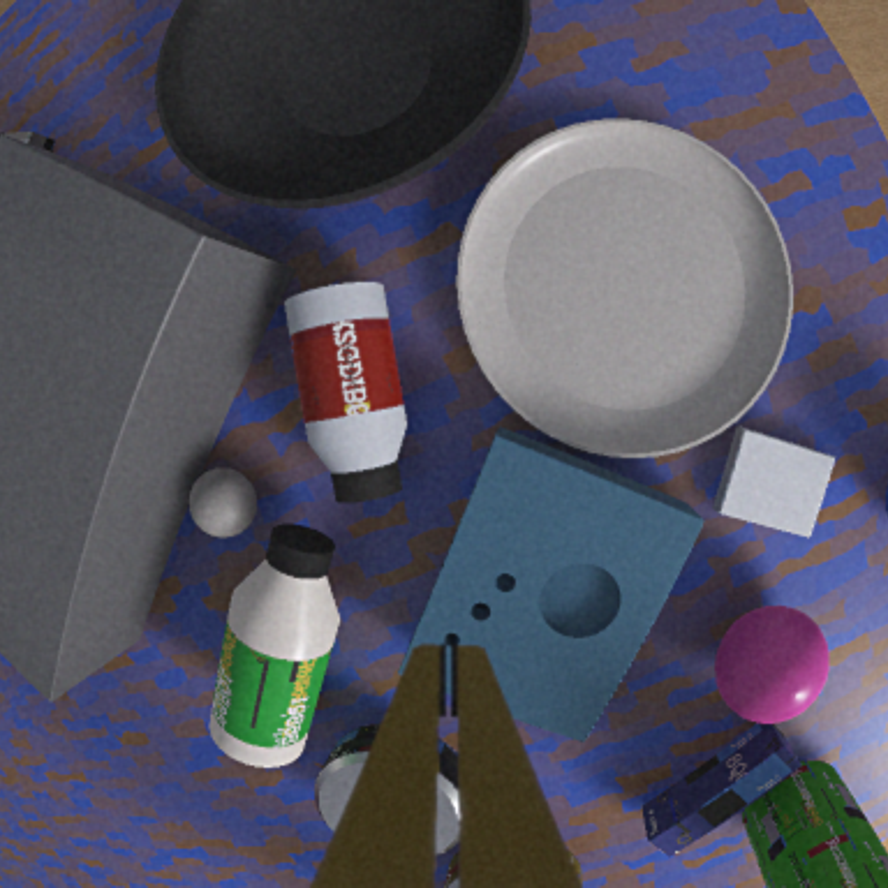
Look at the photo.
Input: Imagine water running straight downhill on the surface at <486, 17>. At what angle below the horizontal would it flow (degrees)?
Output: 40
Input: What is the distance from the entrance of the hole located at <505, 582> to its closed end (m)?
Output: 0.006
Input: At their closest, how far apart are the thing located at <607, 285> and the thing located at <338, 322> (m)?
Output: 0.030
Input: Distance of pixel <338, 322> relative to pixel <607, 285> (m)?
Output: 0.118
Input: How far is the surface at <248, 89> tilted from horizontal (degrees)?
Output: 31
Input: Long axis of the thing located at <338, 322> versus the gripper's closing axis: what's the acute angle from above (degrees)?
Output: 80
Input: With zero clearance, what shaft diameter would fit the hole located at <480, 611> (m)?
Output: 0.009
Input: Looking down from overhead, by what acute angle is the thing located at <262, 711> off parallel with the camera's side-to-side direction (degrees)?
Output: 72
